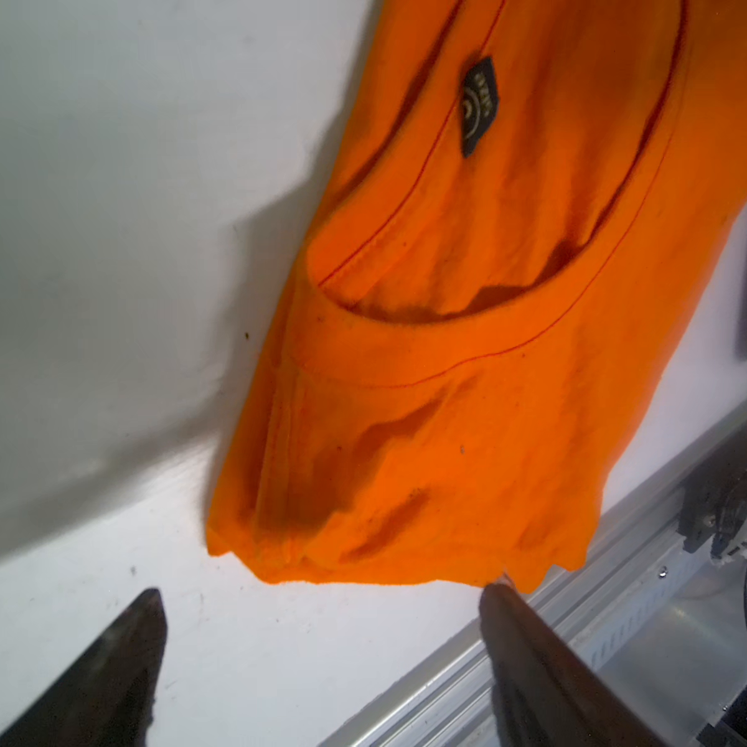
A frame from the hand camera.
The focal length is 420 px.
Operator: Are the gripper and the orange t-shirt at (x=484, y=356) aligned to within 4 cm? (Y/N)
Robot: N.
Operator: What's the approach distance from the fingertips to the orange t-shirt at (x=484, y=356)? Reply in plain English.
Robot: Approx. 6.2 cm.
